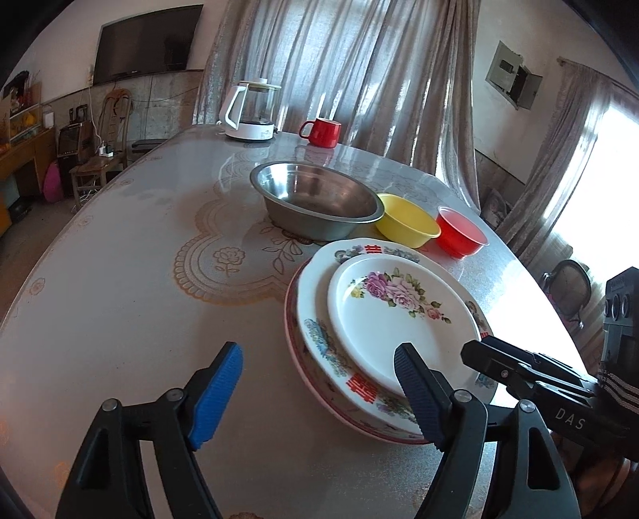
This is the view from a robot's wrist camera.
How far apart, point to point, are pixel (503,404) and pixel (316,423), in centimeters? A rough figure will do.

21 centimeters

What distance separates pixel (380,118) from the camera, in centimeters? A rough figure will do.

154 centimeters

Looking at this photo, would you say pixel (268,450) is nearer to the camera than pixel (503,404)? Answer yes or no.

yes

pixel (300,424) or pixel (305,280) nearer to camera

pixel (300,424)

